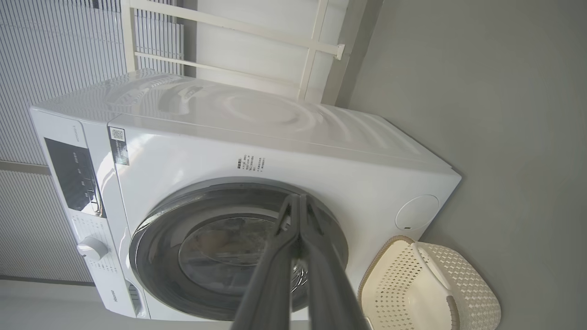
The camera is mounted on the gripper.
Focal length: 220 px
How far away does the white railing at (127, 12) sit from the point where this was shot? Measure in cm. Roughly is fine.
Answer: Along the camera's viewing axis, the white railing at (127, 12) is 84 cm out.
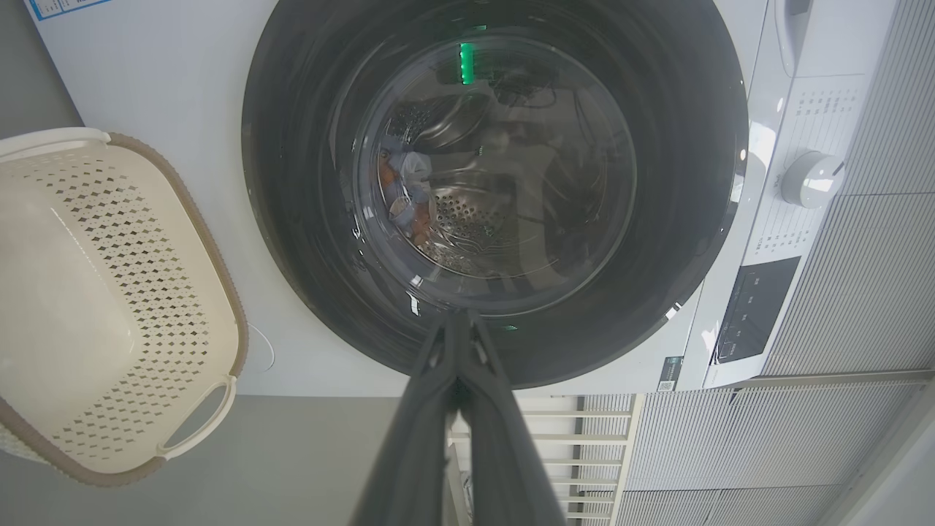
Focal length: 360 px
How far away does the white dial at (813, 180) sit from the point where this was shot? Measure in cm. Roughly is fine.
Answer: Along the camera's viewing axis, the white dial at (813, 180) is 31 cm out.
